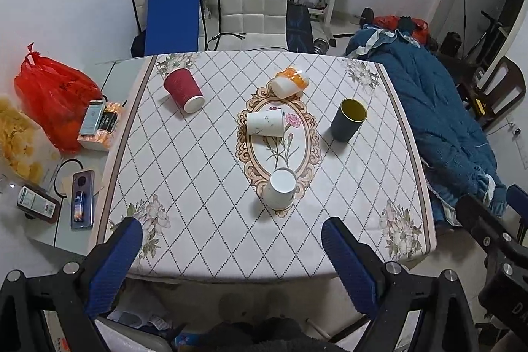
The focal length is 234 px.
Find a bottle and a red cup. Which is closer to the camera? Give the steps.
Bottle: at (36, 204), depth ≈ 42.5 cm
Red cup: at (184, 89), depth ≈ 60.2 cm
Compare the depths: 42.5 < 60.2
Closer to the camera: bottle
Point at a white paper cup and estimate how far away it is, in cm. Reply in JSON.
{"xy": [280, 188], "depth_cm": 43.7}
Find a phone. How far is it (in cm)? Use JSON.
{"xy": [81, 200], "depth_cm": 51.1}
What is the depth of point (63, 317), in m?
0.043
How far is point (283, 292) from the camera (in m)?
1.012
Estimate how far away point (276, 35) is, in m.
1.306
